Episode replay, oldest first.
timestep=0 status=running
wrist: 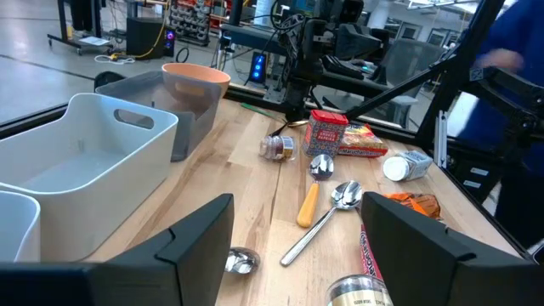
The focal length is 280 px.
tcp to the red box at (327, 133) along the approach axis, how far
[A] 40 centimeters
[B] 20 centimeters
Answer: A
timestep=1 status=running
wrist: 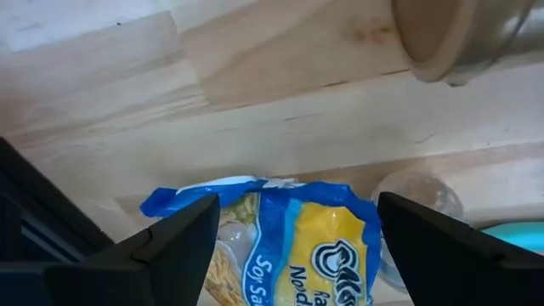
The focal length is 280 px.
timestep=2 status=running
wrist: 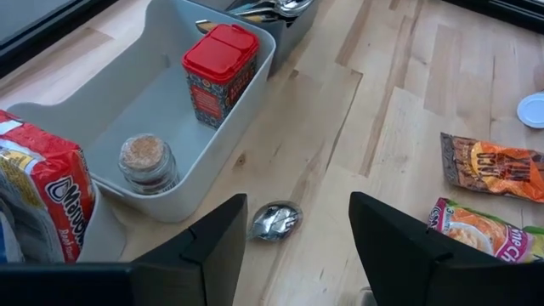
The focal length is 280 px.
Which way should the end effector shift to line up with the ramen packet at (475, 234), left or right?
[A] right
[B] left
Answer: A
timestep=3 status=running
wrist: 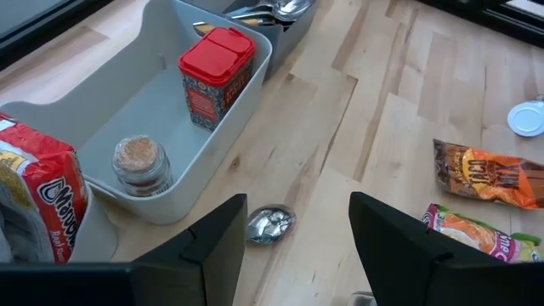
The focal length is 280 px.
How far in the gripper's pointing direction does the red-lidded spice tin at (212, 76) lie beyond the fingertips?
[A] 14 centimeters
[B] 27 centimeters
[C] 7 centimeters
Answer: A
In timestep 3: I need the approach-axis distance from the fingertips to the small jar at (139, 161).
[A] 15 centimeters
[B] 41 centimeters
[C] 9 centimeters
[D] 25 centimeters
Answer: C
